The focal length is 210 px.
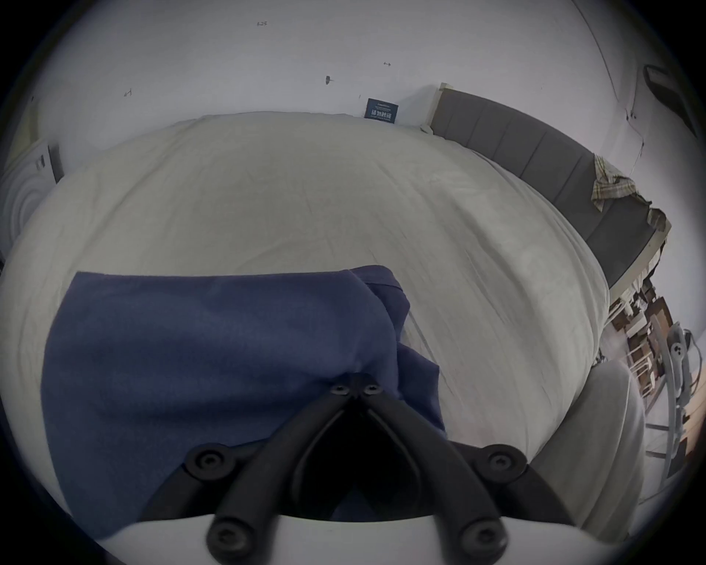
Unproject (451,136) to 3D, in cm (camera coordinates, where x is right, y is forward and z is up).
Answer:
(54.4, 89.2, 81.2)

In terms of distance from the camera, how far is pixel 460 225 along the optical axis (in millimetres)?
229

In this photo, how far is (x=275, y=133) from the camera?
0.297 metres

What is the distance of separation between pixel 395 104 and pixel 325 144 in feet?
2.890

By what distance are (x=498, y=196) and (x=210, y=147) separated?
0.542 metres

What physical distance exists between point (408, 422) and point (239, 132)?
1.498 ft

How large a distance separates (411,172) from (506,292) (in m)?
0.219

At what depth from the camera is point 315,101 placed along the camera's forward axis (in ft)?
2.359

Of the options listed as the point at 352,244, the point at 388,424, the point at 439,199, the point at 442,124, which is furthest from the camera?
the point at 442,124

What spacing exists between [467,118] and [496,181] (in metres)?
0.732

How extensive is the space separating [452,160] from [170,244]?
54.3 centimetres

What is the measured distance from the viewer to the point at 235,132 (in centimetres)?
28.4

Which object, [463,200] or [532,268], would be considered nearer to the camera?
[532,268]

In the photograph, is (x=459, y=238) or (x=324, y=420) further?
(x=459, y=238)

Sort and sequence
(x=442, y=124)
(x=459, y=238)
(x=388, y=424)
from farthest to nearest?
(x=442, y=124) → (x=459, y=238) → (x=388, y=424)

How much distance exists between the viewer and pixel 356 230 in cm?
17.7

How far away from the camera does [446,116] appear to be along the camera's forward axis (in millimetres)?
852

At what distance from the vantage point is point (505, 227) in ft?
0.874

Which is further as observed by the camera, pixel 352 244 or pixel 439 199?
pixel 439 199

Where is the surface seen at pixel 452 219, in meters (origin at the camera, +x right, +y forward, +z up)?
(0.122, 0.232, 0.078)

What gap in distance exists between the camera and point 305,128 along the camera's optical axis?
13.32 inches

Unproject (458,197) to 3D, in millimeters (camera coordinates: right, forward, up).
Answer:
(160, 276, 130)

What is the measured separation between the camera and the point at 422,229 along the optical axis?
20.3 centimetres
